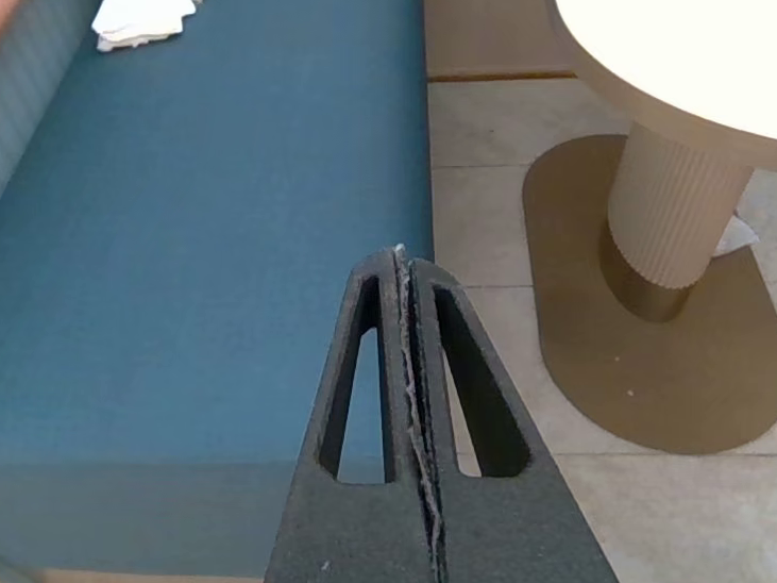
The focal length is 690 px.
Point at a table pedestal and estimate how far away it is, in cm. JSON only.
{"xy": [665, 353], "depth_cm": 105.9}
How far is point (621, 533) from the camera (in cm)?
90.0
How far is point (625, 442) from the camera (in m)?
0.98
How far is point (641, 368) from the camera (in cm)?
104.7
